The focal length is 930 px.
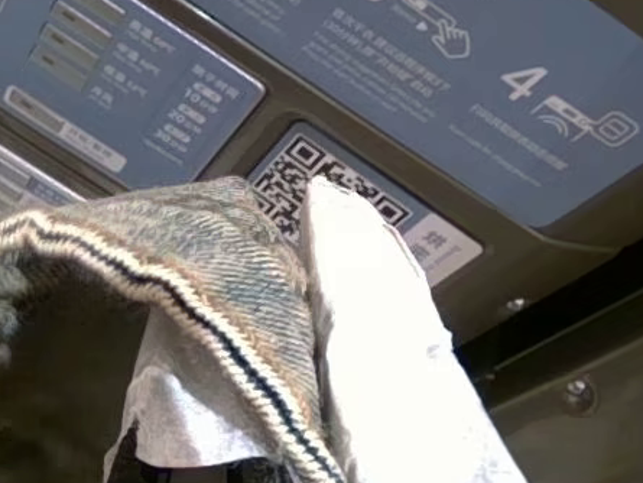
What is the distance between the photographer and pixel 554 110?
13.96 inches

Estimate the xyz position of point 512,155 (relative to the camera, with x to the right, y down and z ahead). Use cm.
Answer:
(7.1, -3.3, 37.5)

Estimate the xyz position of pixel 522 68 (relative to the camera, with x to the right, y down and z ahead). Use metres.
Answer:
(0.069, -0.060, 0.343)

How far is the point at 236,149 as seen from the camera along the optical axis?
414mm

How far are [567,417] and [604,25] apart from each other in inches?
8.75

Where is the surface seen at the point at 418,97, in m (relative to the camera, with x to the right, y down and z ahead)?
(0.035, -0.054, 0.365)

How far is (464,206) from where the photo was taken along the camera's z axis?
0.402 metres

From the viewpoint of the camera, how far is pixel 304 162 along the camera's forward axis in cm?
41.3

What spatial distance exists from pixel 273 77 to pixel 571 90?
111 millimetres

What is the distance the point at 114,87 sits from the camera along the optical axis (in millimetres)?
404

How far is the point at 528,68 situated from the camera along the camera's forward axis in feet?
1.125

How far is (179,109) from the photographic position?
402 mm

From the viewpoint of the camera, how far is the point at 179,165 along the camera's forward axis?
431mm

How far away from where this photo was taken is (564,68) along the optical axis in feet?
1.114
